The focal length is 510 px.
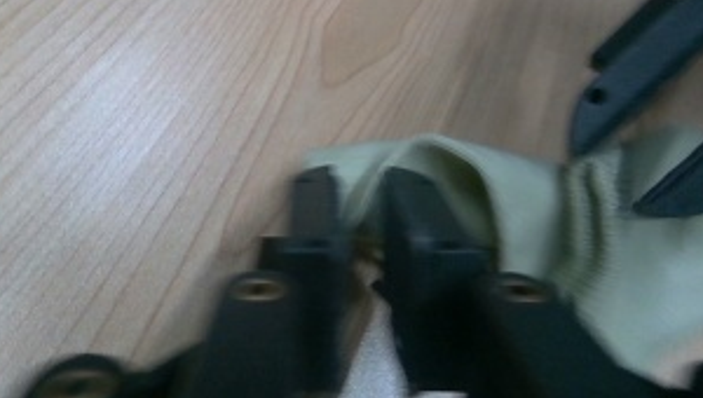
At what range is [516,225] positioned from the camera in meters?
0.10

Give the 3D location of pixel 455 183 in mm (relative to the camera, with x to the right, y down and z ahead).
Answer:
(20, -3, 102)

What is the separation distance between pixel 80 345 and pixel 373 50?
4.34 inches

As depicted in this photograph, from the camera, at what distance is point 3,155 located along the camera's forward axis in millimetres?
104

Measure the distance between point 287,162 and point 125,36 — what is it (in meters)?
0.06

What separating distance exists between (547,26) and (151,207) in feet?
0.49

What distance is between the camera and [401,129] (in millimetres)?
139

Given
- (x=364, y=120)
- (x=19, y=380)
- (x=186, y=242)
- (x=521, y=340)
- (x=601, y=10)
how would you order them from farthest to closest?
(x=601, y=10) → (x=364, y=120) → (x=186, y=242) → (x=19, y=380) → (x=521, y=340)

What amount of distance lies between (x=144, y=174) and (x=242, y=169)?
0.88 inches

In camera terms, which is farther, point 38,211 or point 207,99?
point 207,99

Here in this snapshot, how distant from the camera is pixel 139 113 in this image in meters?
0.12

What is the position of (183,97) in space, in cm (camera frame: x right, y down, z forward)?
(-4.2, -2.6, 12.4)

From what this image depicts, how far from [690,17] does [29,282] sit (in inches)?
5.46

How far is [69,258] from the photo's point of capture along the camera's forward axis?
9.8 cm

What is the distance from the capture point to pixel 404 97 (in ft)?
0.48

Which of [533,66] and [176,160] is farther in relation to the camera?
[533,66]

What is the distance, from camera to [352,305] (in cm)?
10.4

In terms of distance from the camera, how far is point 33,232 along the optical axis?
0.321 feet

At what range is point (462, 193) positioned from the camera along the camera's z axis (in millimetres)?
101

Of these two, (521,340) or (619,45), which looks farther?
(619,45)

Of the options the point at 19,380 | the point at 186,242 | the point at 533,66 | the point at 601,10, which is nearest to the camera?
the point at 19,380

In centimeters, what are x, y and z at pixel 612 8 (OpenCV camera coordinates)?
(10.0, -7.4, 20.2)
